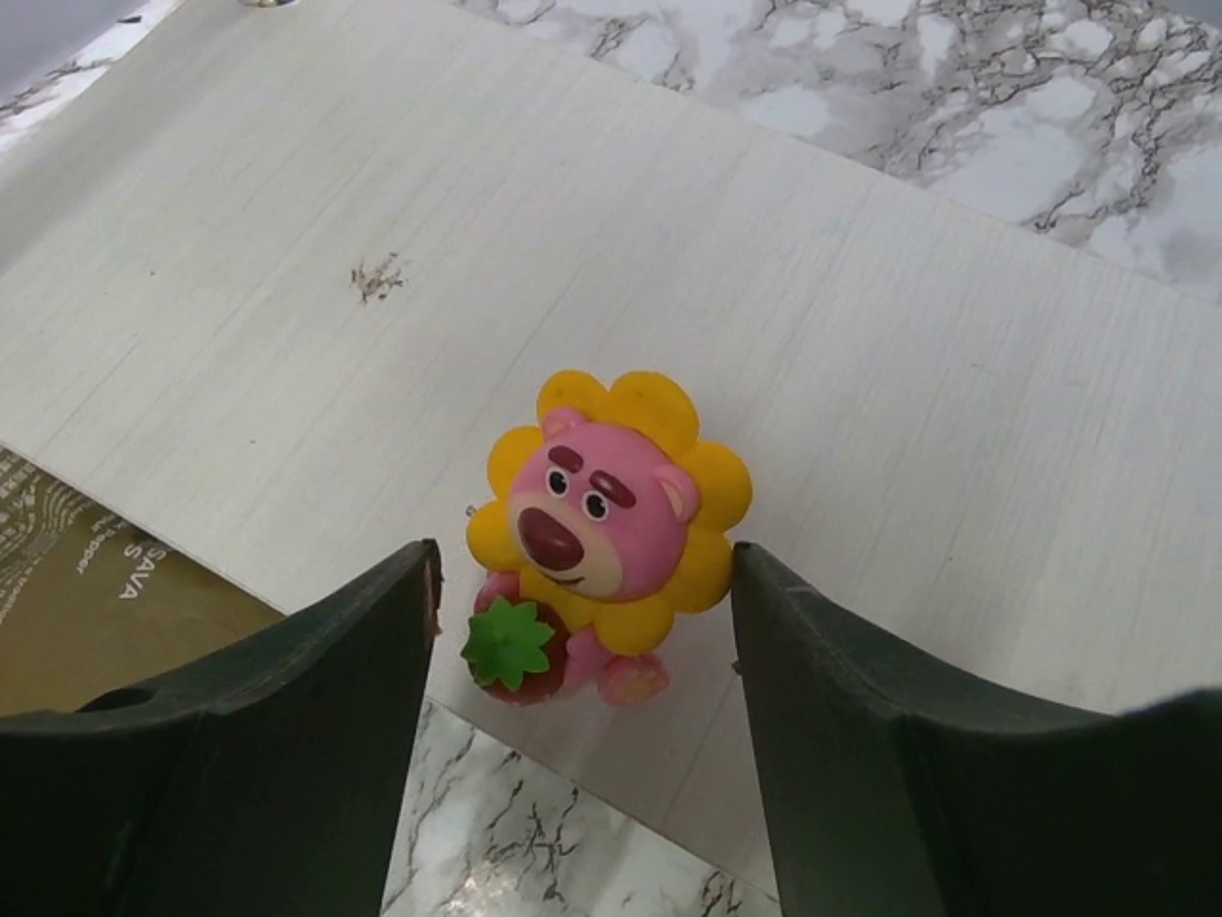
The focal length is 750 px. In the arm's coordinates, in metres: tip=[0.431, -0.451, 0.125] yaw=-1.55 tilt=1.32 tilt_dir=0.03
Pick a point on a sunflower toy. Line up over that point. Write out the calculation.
Sunflower toy: at (600, 539)
Going straight down, the gripper lands at: (584, 561)
Gap right in the picture ≈ 0.004 m
Gap up in the picture ≈ -0.003 m
Picture right, in the arm's axes = (cos(yaw), sin(yaw)) = (cos(-1.55), sin(-1.55)) = (0.021, -1.000)
Picture up, in the arm's axes = (-sin(yaw), cos(yaw)) = (1.000, 0.021)
Move = gap right · picture right + gap up · picture up = 0.004 · (0.021, -1.000) + (-0.003) · (1.000, 0.021) = (-0.003, -0.004) m
New position = tip + move = (0.431, -0.451) + (-0.003, -0.004) = (0.428, -0.455) m
Length of the move = √((-0.003)² + (-0.004)²) = 0.005 m
Lined up to begin with (within 0.02 m)? 0.005 < 0.02, so yes
